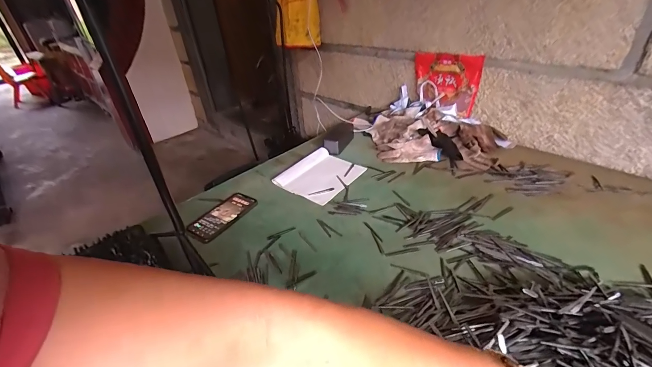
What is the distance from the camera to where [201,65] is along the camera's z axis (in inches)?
100.69

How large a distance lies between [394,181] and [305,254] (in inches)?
12.96

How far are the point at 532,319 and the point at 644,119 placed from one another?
615 millimetres

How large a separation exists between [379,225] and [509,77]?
1.902 feet

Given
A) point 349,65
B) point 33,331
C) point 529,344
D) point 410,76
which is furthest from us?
point 349,65

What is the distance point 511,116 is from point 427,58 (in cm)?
31.4

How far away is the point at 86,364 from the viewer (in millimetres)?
151

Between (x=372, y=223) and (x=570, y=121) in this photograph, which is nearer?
(x=372, y=223)

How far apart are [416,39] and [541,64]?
405 millimetres

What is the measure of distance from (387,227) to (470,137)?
40.1cm

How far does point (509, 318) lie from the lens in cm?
43.4

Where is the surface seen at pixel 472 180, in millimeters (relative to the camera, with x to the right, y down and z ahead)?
(365, -7, 778)

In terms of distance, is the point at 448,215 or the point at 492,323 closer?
the point at 492,323

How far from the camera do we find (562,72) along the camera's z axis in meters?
0.757

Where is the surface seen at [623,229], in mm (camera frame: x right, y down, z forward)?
(574, 88, 601)

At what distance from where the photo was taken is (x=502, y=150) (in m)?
0.868

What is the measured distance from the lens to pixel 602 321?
1.370 ft

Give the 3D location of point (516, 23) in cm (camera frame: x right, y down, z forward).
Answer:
(49.5, -41.5, 81.2)

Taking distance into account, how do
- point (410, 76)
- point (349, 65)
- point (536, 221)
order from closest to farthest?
point (536, 221)
point (410, 76)
point (349, 65)

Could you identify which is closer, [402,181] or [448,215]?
[448,215]

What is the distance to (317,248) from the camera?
0.635m

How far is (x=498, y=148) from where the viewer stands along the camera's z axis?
2.875 ft

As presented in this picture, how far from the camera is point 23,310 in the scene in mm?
128
